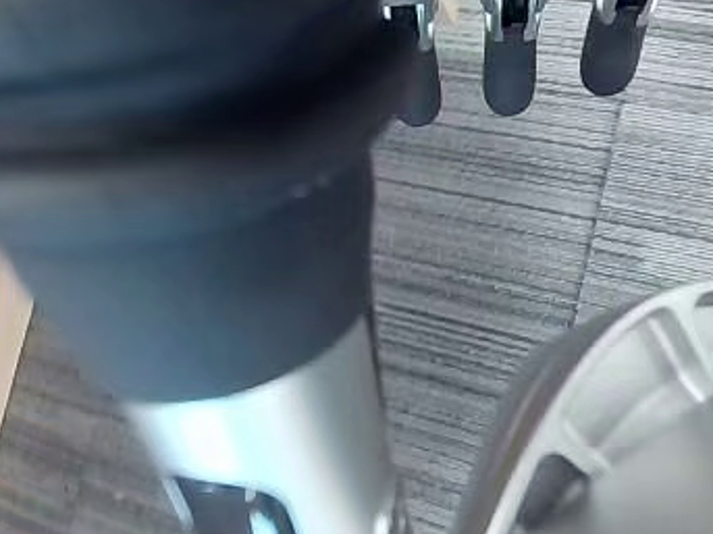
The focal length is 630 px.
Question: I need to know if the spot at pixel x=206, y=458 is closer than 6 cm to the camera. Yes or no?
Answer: no

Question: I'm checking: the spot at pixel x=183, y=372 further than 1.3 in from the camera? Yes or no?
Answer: yes

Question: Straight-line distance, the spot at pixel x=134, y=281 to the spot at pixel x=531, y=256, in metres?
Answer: It's about 0.488 m.

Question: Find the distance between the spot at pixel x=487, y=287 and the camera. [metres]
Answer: It's roughly 0.534 m from the lens.

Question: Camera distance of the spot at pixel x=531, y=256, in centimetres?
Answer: 52.2 cm from the camera.

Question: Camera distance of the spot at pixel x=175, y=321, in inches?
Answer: I'd say 2.7 in.

